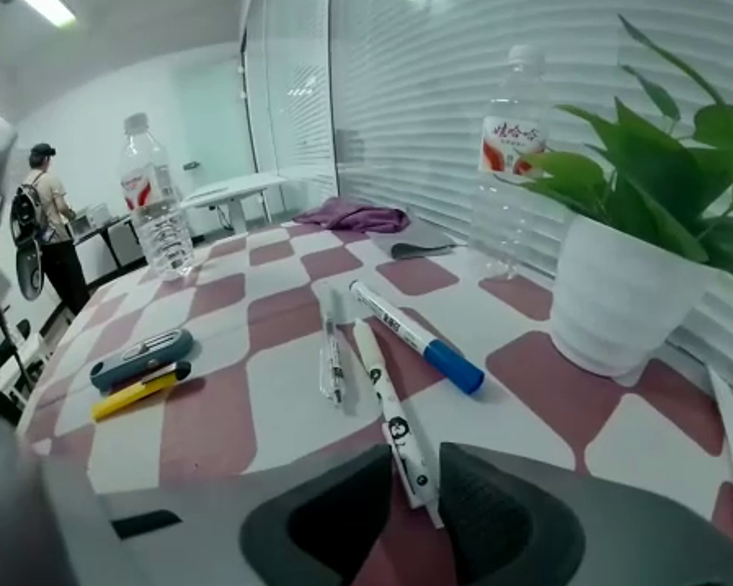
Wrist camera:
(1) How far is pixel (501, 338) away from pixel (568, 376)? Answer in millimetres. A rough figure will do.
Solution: 56
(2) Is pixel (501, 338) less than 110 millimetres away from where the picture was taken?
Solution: Nope
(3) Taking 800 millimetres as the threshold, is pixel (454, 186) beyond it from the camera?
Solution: Nope
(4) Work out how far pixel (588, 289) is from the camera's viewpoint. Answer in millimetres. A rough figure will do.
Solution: 108
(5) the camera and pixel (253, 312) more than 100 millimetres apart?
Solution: Yep
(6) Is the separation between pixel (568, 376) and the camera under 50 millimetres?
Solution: Nope
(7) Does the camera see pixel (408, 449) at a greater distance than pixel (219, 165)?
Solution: Nope
